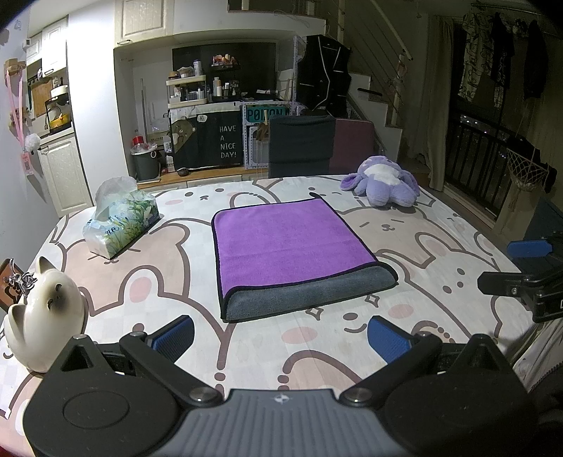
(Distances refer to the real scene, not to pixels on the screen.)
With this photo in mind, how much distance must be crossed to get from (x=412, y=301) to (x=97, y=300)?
552 millimetres

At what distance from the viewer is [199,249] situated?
50.5cm

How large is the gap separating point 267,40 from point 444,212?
2.27m

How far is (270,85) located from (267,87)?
3.2 cm

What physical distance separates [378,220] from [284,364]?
0.44m

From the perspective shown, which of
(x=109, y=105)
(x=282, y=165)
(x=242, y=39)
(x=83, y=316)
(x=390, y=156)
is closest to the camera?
(x=83, y=316)

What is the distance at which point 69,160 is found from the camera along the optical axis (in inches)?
64.11

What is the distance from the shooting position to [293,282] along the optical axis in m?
0.43

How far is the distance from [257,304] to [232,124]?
2037 millimetres

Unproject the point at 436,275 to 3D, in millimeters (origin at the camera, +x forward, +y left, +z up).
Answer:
(458, -310, -37)

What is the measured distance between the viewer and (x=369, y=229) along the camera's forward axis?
1.899 ft

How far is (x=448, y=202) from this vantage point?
8.095 ft

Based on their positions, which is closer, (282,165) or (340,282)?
(340,282)

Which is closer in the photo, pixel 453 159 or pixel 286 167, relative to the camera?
pixel 286 167

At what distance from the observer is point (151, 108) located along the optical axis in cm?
198.2

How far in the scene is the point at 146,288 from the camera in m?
0.41

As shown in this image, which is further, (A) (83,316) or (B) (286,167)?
(B) (286,167)

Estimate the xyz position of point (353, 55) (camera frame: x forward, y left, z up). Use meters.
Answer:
(1.734, -0.631, 1.761)

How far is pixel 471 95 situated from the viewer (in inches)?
56.71

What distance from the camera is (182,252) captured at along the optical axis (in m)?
0.50

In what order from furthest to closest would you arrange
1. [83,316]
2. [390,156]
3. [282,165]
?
[390,156], [282,165], [83,316]

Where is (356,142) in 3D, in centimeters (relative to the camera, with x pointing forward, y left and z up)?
(200.4, -63.8, 96.5)

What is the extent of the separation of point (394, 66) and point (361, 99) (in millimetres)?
552
